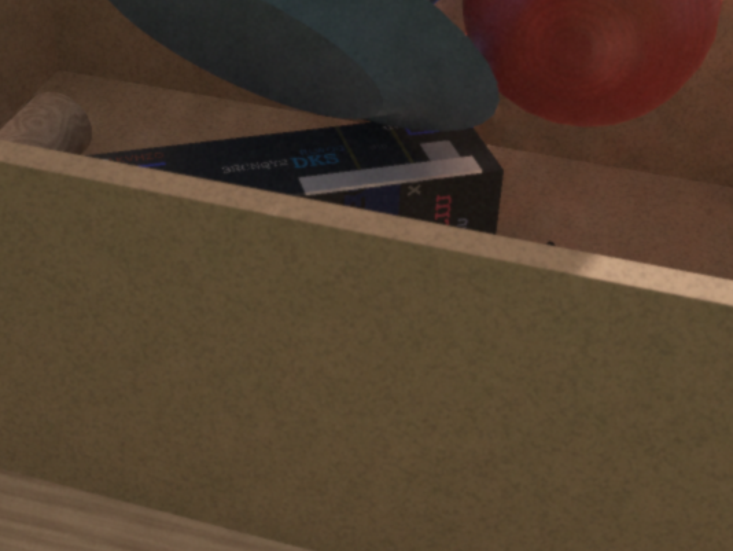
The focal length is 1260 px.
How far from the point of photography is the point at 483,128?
1.882 feet

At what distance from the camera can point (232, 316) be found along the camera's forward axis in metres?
0.34

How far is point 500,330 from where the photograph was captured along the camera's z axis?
0.32 meters

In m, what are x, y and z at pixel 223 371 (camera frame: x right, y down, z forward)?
(-0.040, 0.027, 0.353)

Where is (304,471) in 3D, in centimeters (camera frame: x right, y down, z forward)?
(-1.8, 5.7, 36.7)

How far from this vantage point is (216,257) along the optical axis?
0.33 meters

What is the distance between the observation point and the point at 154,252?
1.098 feet

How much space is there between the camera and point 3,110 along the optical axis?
57.5cm

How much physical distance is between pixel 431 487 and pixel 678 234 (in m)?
0.22

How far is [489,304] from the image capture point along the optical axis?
314 mm

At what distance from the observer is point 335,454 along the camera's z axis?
0.36 m

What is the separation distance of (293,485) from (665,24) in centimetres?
17.7

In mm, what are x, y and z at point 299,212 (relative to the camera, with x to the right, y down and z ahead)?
(-17, -16, 318)

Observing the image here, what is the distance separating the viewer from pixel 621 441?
327mm
